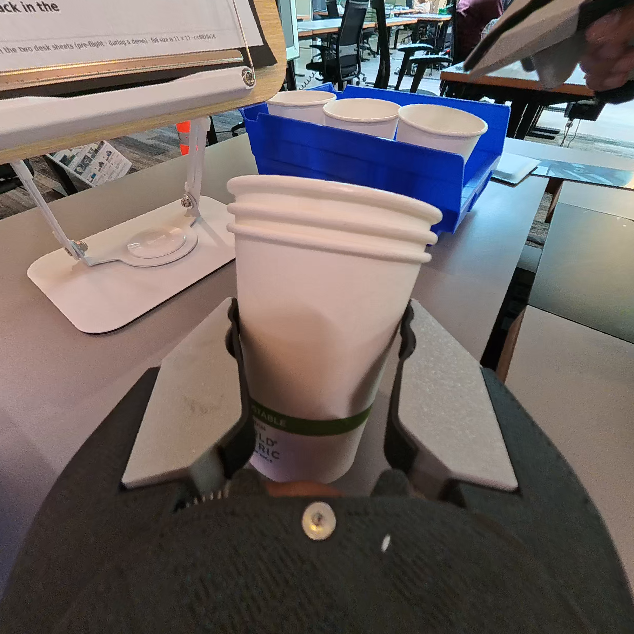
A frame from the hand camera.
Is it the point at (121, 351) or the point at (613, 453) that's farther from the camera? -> The point at (121, 351).
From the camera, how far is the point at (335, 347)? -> 10.2 cm.
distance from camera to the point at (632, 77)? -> 23.4 cm.
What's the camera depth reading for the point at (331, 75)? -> 332.8 cm.
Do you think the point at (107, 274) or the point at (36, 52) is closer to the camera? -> The point at (36, 52).
